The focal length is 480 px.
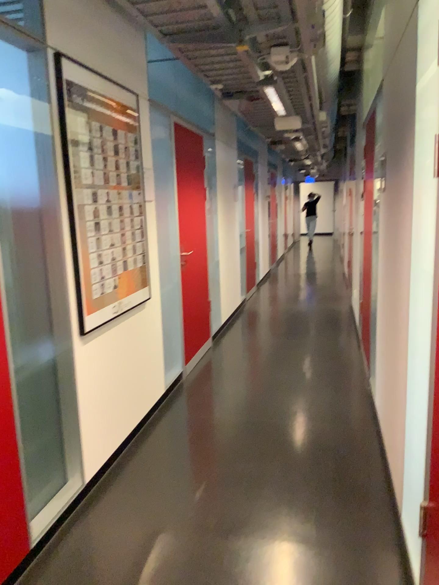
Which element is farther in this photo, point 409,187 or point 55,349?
point 55,349

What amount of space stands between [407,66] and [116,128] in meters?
1.55

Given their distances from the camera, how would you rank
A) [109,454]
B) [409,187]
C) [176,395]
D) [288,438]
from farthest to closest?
1. [176,395]
2. [288,438]
3. [109,454]
4. [409,187]

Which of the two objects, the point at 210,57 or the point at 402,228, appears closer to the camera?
the point at 402,228

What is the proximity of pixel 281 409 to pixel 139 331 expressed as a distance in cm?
115

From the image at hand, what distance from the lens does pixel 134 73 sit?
116 inches

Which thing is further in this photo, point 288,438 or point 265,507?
point 288,438

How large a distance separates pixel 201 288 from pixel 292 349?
3.57 feet

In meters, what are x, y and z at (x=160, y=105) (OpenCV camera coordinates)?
(-0.43, -1.32, 3.54)

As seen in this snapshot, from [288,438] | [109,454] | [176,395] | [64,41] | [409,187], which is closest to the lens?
[409,187]

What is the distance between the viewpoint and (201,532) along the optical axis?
2160 millimetres

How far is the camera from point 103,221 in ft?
8.36

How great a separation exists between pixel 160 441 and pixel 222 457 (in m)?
0.44

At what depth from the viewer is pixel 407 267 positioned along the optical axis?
2074 millimetres

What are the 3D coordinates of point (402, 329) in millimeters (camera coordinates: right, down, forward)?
(799, 187, 2105)

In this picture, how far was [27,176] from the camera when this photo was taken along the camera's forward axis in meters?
2.07

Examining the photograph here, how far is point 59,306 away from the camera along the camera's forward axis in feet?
7.39

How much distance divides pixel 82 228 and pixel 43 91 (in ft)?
2.05

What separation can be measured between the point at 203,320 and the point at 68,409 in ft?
8.58

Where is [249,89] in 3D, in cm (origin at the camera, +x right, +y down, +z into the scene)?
(24, -157, 385)

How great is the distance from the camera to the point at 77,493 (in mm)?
2398

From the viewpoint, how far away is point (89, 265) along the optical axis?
2.41 m

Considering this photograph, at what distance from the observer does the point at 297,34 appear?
8.84ft
